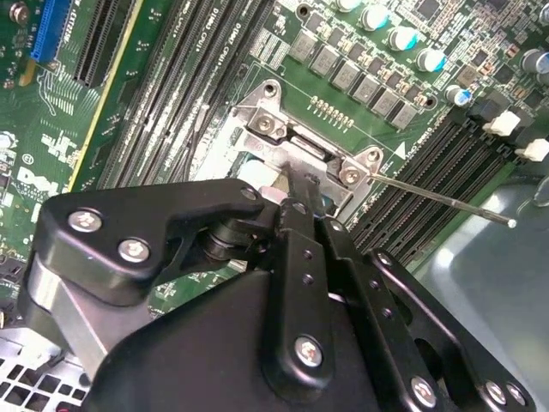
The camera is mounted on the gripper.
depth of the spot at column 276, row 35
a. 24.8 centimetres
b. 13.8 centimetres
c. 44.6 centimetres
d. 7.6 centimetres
b
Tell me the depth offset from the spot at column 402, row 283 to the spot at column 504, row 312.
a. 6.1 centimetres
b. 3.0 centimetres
b
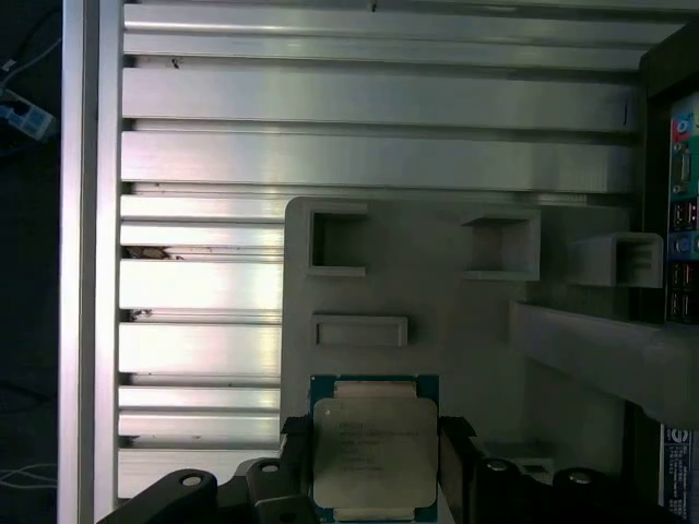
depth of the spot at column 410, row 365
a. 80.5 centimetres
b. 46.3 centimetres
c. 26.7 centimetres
c
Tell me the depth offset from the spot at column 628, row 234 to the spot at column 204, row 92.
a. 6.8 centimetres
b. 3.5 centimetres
b
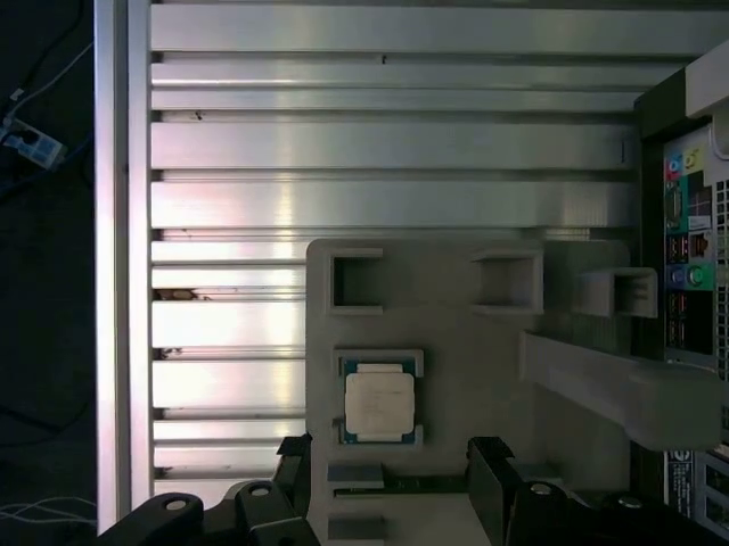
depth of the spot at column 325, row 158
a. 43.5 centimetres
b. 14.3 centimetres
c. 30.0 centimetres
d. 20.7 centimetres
c
